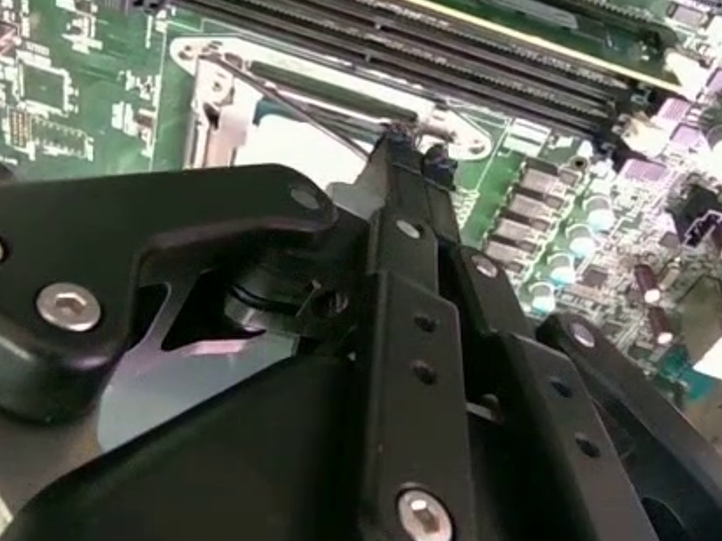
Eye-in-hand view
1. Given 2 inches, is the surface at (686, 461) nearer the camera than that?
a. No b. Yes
a.
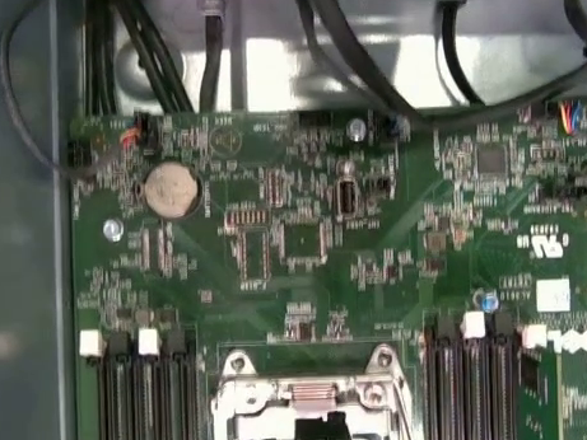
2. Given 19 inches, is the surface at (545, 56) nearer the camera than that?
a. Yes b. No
a.
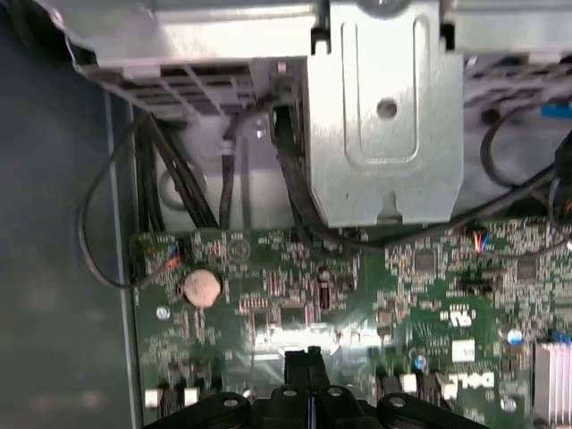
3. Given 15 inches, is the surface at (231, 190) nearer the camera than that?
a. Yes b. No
a.
